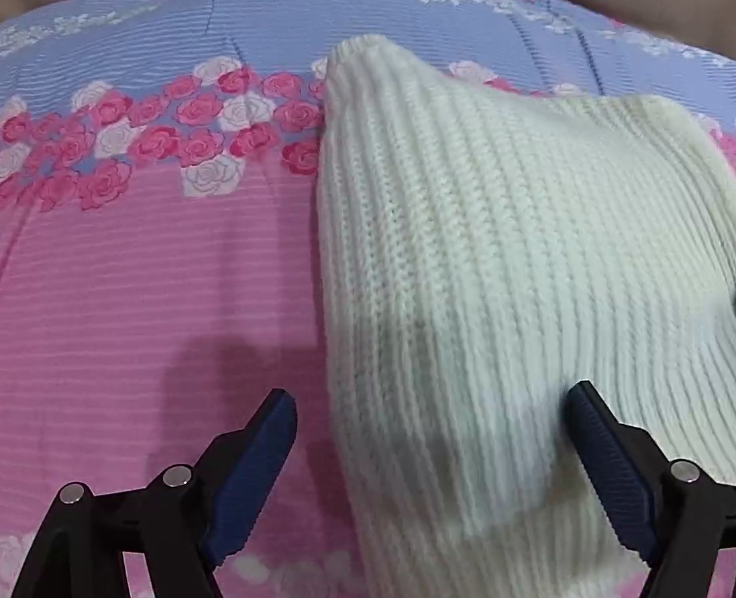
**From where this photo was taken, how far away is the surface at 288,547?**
Roughly 136 millimetres.

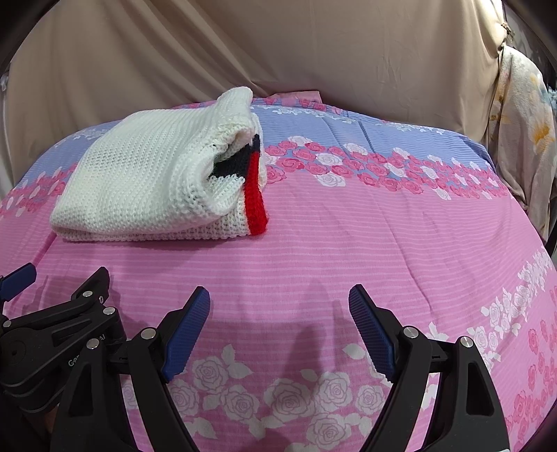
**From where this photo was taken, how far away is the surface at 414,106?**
Roughly 399 millimetres.

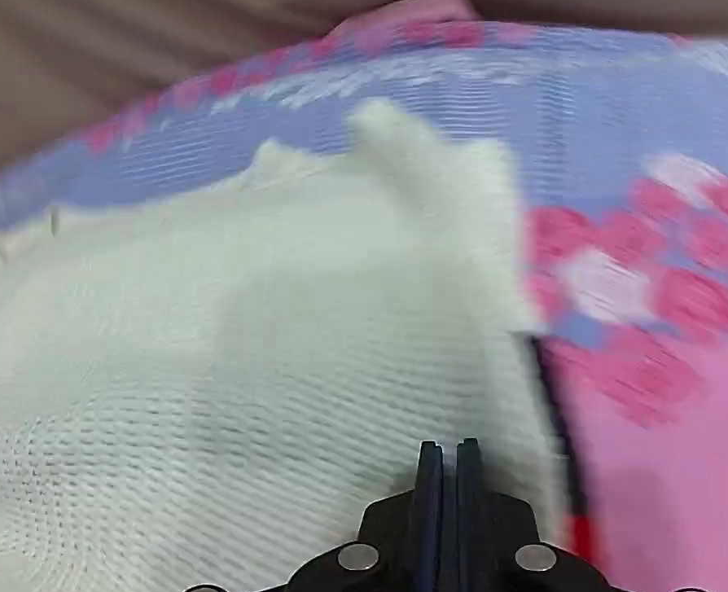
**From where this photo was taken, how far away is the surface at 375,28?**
Roughly 382 millimetres.

